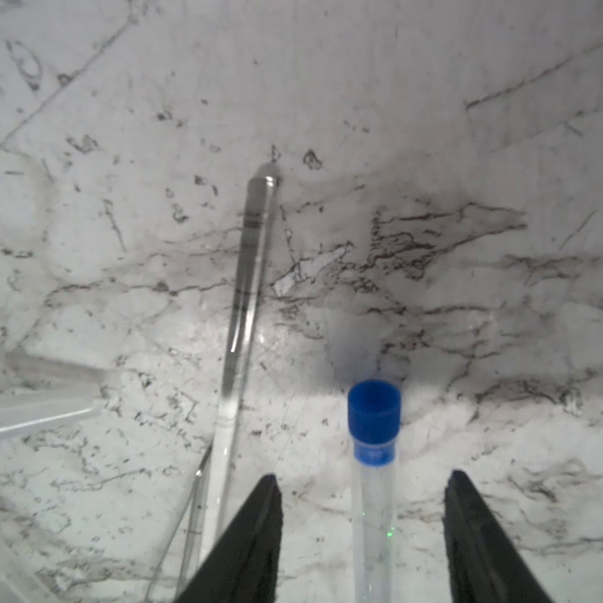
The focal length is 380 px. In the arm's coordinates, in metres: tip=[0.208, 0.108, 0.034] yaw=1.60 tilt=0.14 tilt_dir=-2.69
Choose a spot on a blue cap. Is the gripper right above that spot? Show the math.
Blue cap: pixel (373, 398)
Going straight down, the gripper lands at: (355, 454)
Offset right in the image ~ 0.005 m
Offset up in the image ~ 0.014 m
Image right, in the arm's axes = (cos(yaw), sin(yaw)) = (cos(1.60), sin(1.60)) = (-0.029, 1.000)
Image up, in the arm's axes = (-sin(yaw), cos(yaw)) = (-1.000, -0.029)
Move = offset right * image right + offset up * image up = 0.005 * (-0.029, 1.000) + 0.014 * (-1.000, -0.029) = (-0.014, 0.005) m
New position = tip + move = (0.208, 0.108) + (-0.014, 0.005) = (0.194, 0.113) m
Distance to move = sqrt((-0.014)**2 + 0.005**2) = 0.015 m
Lined up (within 0.02 m)? 0.015 < 0.02, so yes
